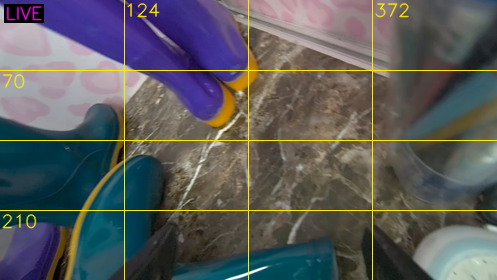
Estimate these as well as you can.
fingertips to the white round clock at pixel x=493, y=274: 0.139 m right; 0.052 m down; 0.015 m forward
